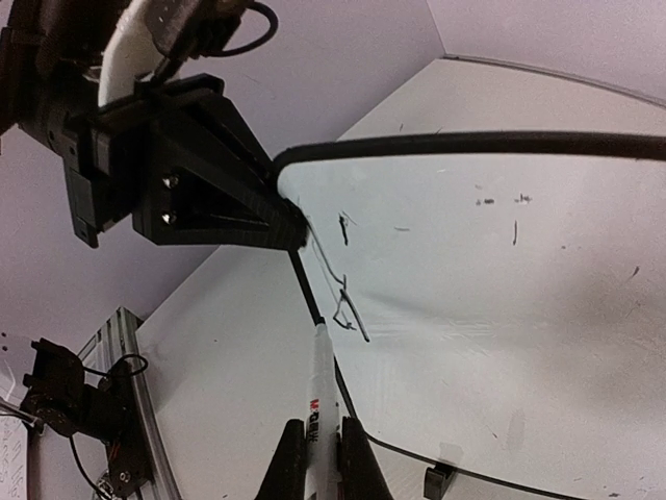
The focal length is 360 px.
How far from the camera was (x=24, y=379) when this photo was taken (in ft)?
0.856

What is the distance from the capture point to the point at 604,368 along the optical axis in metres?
0.104

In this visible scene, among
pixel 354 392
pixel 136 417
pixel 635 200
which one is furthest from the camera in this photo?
pixel 136 417

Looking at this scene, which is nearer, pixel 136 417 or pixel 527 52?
pixel 136 417

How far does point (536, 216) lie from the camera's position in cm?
9.4

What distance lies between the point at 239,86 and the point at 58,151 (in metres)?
0.349

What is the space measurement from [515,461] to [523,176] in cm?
16.9

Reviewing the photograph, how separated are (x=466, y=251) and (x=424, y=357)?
0.218 feet

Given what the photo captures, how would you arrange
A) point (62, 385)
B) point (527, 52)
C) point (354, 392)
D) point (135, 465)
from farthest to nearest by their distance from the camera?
point (527, 52), point (135, 465), point (62, 385), point (354, 392)

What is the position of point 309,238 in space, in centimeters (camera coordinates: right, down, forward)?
(-0.7, -0.6, 15.9)

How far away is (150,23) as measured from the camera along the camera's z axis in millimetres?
110

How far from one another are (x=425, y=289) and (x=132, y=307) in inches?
21.17

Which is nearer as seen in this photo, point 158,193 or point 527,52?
point 158,193

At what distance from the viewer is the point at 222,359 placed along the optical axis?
1.278ft

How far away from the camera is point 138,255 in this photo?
0.500 m

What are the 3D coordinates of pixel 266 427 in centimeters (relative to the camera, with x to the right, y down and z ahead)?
(-5.6, 16.8, 31.1)

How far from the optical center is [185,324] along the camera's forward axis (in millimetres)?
459

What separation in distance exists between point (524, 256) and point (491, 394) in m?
0.079

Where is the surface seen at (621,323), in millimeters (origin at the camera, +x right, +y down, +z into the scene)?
(102, 25, 92)

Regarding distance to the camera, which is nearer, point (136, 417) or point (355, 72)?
point (136, 417)

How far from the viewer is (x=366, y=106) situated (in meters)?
0.577

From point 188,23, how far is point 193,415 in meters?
0.383

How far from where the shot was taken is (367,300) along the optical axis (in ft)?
0.526
